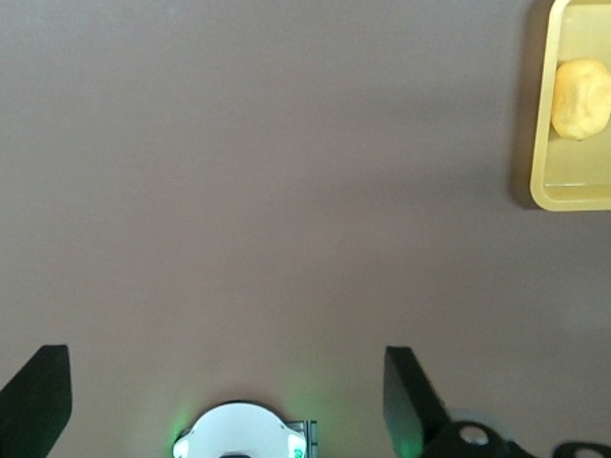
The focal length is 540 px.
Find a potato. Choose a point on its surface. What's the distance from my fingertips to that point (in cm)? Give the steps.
Where the fingertips would meet: at (227, 382), depth: about 16.4 cm
Potato: at (582, 99), depth: about 58.7 cm
Forward = object depth - fingertip depth = 58.7 - 16.4 = 42.3 cm
Right of the fingertips: about 36.7 cm
Down from the fingertips: about -15.2 cm
Straight-line distance = sqrt(forward^2 + right^2 + down^2) = sqrt(42.3^2 + 36.7^2 + (-15.2)^2) = 58.0 cm
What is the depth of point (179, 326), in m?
0.708
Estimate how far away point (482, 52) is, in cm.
61.2
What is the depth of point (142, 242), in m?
0.677
